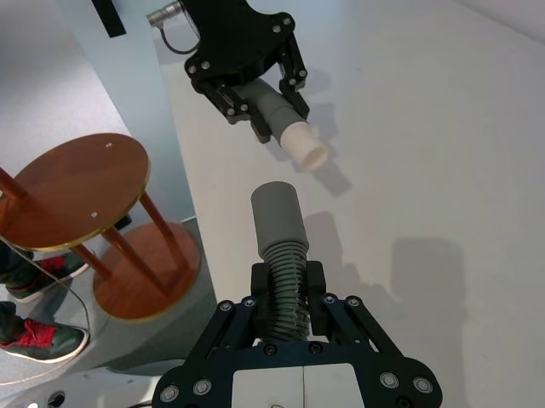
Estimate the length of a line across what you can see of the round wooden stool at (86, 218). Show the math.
Real size ≈ 51.1 cm
Endpoints: (49, 151), (143, 318)
Size in pixels = √((143 - 49)² + (318 - 151)²) = 192 px
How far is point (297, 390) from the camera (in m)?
0.096
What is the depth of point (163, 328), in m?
0.939
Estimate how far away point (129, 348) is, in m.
0.929
